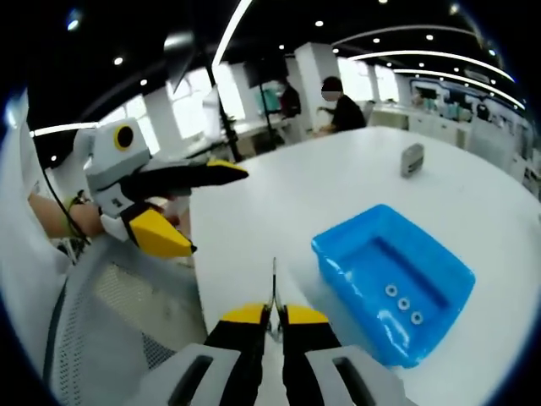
Depth estimate for point [234, 90], please. Report lengths in mm. No need to be exact. Write numbers in words. -> Three thousand two hundred sixty-two millimetres
What's the as-the-crow-flies distance from point [308, 243] to point [357, 250]? Report lengths in mm. No need to be exact. Write numbers in words. -> Seventy-four millimetres
How far from point [317, 159] is point [234, 90]? Report lengths in mm. No need to be exact. Write numbers in words. -> Three thousand nine hundred thirty millimetres
camera-to-point [217, 309] minus camera-to-point [412, 236]? Report lengths in mm. No need to be exact. Write numbers in words. -> Thirty-one millimetres
